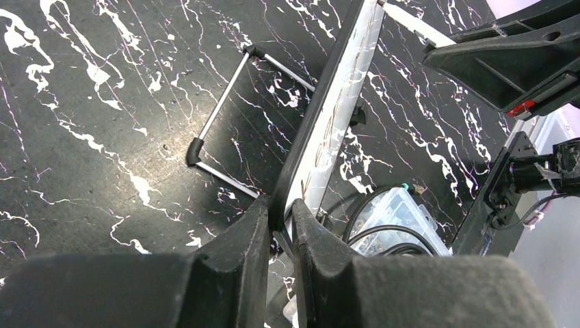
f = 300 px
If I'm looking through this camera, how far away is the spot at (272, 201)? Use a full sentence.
The distance from the camera to the spot at (272, 201) comes out to 12.4 centimetres.
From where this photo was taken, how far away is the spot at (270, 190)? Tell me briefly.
The spot at (270, 190) is at a depth of 32.3 centimetres.
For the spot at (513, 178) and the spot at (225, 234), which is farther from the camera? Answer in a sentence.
Measured from the camera, the farther of the spot at (513, 178) and the spot at (225, 234) is the spot at (513, 178).
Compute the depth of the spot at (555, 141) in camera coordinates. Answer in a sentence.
The camera sees the spot at (555, 141) at a depth of 64.8 centimetres.
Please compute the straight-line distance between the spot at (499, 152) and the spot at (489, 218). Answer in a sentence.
The straight-line distance between the spot at (499, 152) and the spot at (489, 218) is 13.1 centimetres.
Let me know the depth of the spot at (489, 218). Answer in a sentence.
Looking through the camera, the spot at (489, 218) is about 49.7 centimetres away.
